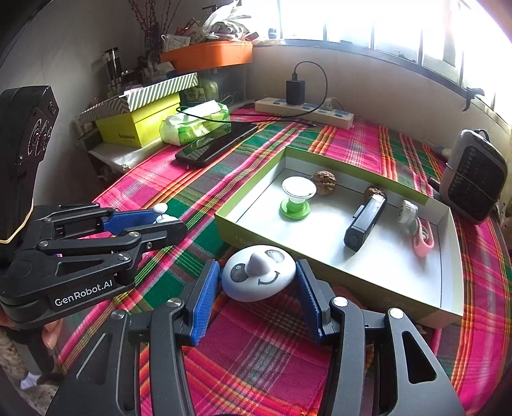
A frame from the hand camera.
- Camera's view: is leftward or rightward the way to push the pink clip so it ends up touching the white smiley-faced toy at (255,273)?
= leftward
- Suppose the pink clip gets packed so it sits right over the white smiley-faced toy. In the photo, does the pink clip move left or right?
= left
